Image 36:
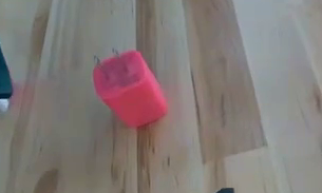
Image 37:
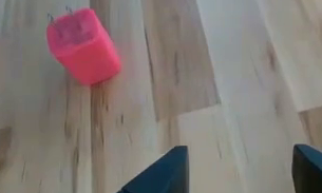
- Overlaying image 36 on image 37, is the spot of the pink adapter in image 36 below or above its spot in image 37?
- below
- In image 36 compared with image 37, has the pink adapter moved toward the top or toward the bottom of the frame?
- toward the bottom
